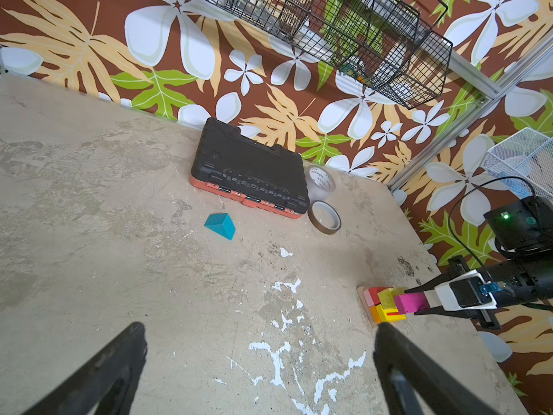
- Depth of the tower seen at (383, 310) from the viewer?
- About 463 mm.
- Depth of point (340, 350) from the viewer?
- About 417 mm.
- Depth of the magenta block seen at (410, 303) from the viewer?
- About 424 mm.
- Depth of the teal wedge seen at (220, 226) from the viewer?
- About 420 mm.
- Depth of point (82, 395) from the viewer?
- About 59 mm.
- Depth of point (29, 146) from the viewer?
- About 355 mm.
